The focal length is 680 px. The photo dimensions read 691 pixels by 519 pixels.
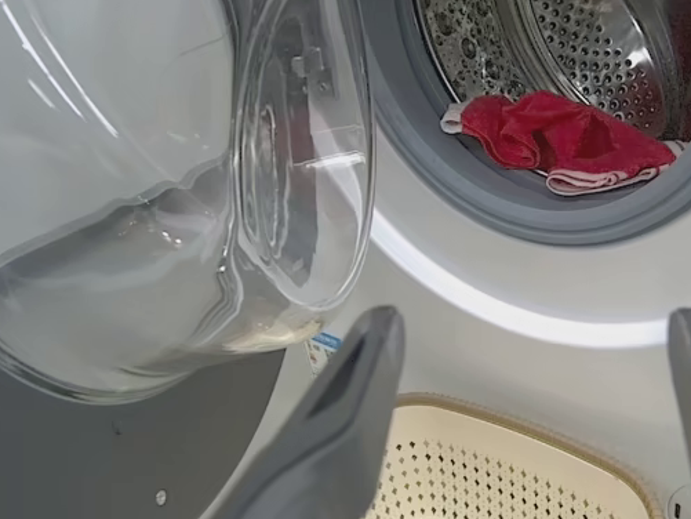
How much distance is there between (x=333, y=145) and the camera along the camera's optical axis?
1.246 ft

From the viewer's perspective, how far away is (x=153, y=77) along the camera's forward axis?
29.5 centimetres

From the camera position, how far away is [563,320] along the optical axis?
1.654 ft

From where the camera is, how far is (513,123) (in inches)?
22.52

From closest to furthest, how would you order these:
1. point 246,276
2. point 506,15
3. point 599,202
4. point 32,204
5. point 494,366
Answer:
point 32,204 → point 246,276 → point 599,202 → point 494,366 → point 506,15

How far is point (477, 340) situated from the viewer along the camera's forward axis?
0.559 m

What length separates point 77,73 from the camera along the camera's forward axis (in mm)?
268

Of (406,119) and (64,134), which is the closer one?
(64,134)

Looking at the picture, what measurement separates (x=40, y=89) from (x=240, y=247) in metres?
0.094

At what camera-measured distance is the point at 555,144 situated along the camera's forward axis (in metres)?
0.583

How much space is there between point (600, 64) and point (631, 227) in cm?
42.7

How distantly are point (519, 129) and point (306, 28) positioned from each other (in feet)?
0.854

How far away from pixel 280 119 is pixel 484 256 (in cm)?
24.1

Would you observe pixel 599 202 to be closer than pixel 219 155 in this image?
No

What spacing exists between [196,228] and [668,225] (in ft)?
0.947

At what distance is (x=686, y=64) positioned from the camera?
27.19 inches

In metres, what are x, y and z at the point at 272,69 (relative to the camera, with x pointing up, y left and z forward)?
(0.090, 0.033, 0.348)

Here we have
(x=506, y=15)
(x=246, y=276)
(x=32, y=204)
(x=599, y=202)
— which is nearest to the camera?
(x=32, y=204)

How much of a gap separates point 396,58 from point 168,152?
300 millimetres

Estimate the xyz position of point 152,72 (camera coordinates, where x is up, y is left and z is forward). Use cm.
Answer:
(7.2, 7.2, 29.4)

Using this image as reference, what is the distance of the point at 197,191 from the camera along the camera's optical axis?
30.7cm

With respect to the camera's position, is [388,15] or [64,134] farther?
[388,15]

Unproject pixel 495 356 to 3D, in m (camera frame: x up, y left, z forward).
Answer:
(-0.078, -0.122, 0.553)
